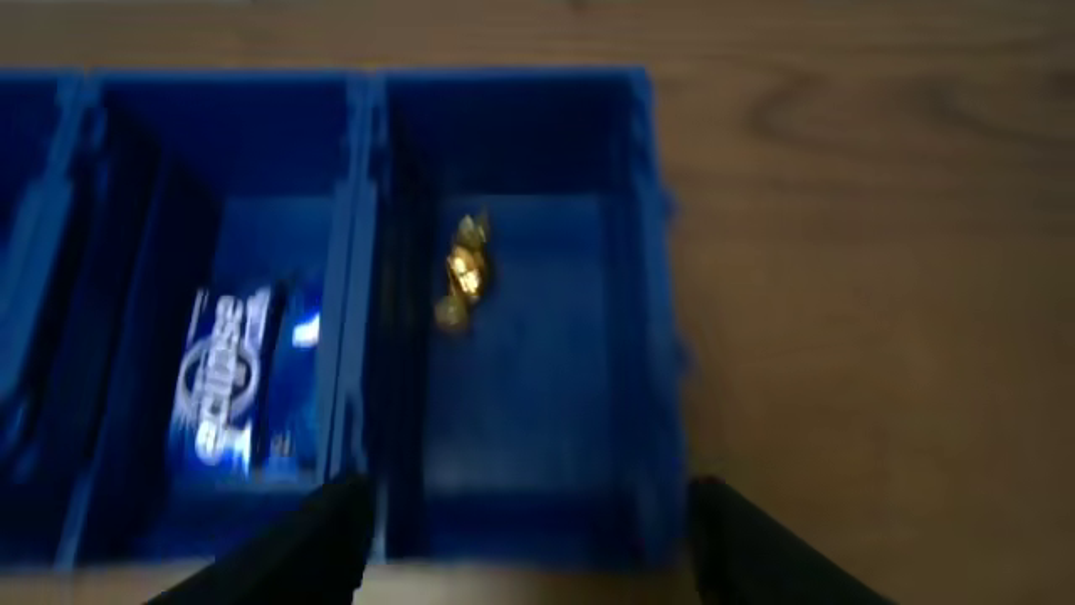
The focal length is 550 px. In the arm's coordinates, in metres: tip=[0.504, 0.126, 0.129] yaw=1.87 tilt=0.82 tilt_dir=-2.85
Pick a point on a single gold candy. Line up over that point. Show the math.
Single gold candy: pixel (461, 268)
Going straight down, the gripper lands at: (534, 485)
Gap right in the image ≈ -0.035 m
Gap up in the image ≈ 0.090 m
Image right, in the arm's axes = (cos(yaw), sin(yaw)) = (cos(1.87), sin(1.87)) = (-0.295, 0.956)
Image up, in the arm's axes = (-sin(yaw), cos(yaw)) = (-0.956, -0.295)
Move = gap right · image right + gap up · image up = -0.035 · (-0.295, 0.956) + 0.090 · (-0.956, -0.295) = (-0.076, -0.060) m
Target = tip + move = (0.504, 0.126) + (-0.076, -0.060) = (0.428, 0.066) m
Distance to move = √((-0.076)² + (-0.060)²) = 0.097 m
Lined up to begin with (within 0.02 m)? 0.097 ≥ 0.02, so no
